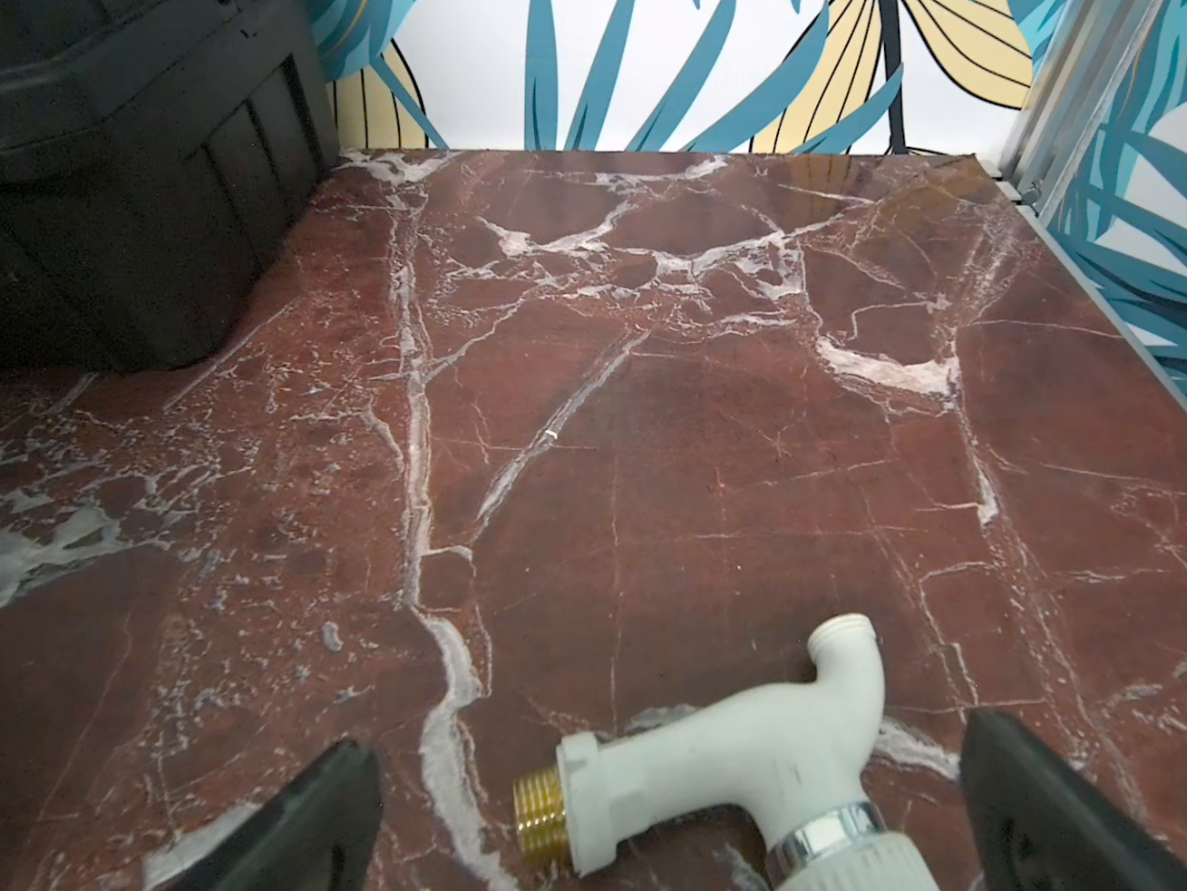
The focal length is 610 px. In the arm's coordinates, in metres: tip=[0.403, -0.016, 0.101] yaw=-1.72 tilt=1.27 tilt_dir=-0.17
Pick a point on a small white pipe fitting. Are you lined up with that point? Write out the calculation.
Small white pipe fitting: at (716, 784)
Where the gripper would land if it went straight down: (654, 871)
Offset right in the picture ≈ 0.015 m
Offset up in the picture ≈ 0.013 m
Picture right, in the arm's axes = (cos(yaw), sin(yaw)) = (cos(-1.72), sin(-1.72)) = (-0.149, -0.989)
Picture up, in the arm's axes = (-sin(yaw), cos(yaw)) = (0.989, -0.149)
Move = offset right × picture right + offset up × picture up = 0.015 × (-0.149, -0.989) + 0.013 × (0.989, -0.149) = (0.011, -0.017) m
Target = tip + move = (0.403, -0.016) + (0.011, -0.017) = (0.414, -0.033) m
Distance to move = √(0.011² + (-0.017)²) = 0.02025 m
Lined up (within 0.02 m)? 0.02025 ≥ 0.02, so no
